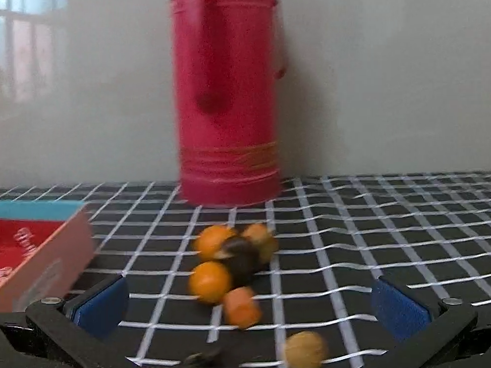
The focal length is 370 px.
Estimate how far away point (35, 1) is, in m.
0.534
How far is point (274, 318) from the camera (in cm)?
25.9
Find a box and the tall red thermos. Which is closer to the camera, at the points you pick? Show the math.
Box: at (19, 243), depth ≈ 34.9 cm
Tall red thermos: at (227, 75), depth ≈ 43.4 cm
Compare the depths: 34.9 < 43.4
Closer: box
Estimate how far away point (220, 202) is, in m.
0.481
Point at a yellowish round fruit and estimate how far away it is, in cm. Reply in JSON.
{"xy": [304, 352], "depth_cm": 19.6}
